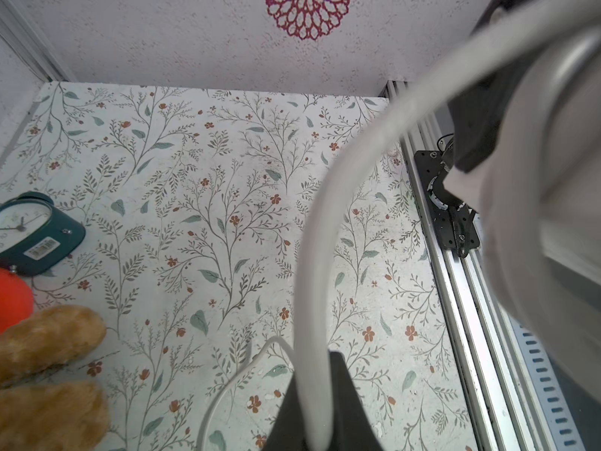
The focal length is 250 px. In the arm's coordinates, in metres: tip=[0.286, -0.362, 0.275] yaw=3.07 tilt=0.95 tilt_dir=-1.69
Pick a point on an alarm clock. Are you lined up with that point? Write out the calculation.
Alarm clock: pixel (33, 235)
Spot straight below the gripper: (327, 365)
Error right in the picture ≈ -0.353 m
Error up in the picture ≈ 0.133 m
Picture right, in the arm's axes = (cos(yaw), sin(yaw)) = (cos(3.07), sin(3.07)) = (-0.997, 0.072)
Picture up, in the arm's axes = (-sin(yaw), cos(yaw)) = (-0.072, -0.997)
Move = error right × picture right + error up × picture up = -0.353 × (-0.997, 0.072) + 0.133 × (-0.072, -0.997) = (0.342, -0.158) m
Goal = tip + move = (0.286, -0.362) + (0.342, -0.158) = (0.628, -0.520) m
Distance to move = √(0.342² + (-0.158)²) = 0.377 m
Lined up (within 0.02 m)? 0.377 ≥ 0.02, so no
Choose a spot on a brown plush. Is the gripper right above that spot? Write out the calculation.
Brown plush: pixel (35, 417)
Spot straight below the gripper: (327, 365)
Error right in the picture ≈ -0.262 m
Error up in the picture ≈ -0.043 m
Picture right, in the arm's axes = (cos(yaw), sin(yaw)) = (cos(3.07), sin(3.07)) = (-0.997, 0.072)
Picture up, in the arm's axes = (-sin(yaw), cos(yaw)) = (-0.072, -0.997)
Move = error right × picture right + error up × picture up = -0.262 × (-0.997, 0.072) + (-0.043) × (-0.072, -0.997) = (0.264, 0.024) m
Goal = tip + move = (0.286, -0.362) + (0.264, 0.024) = (0.550, -0.338) m
Distance to move = √(0.264² + 0.024²) = 0.265 m
Lined up (within 0.02 m)? 0.265 ≥ 0.02, so no
